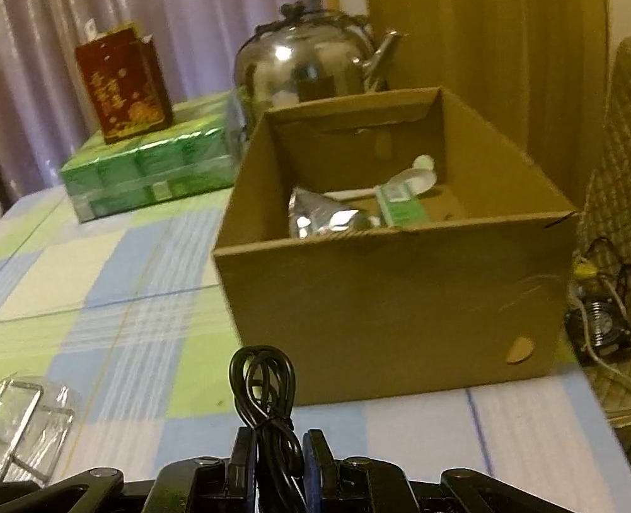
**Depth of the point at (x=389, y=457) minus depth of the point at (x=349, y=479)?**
18.1 cm

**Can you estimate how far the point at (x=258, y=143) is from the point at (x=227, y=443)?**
28.2 cm

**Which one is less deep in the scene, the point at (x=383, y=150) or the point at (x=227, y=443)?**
the point at (x=227, y=443)

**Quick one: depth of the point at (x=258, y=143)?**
45.1 cm

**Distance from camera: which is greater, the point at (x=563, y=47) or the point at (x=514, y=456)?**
the point at (x=563, y=47)

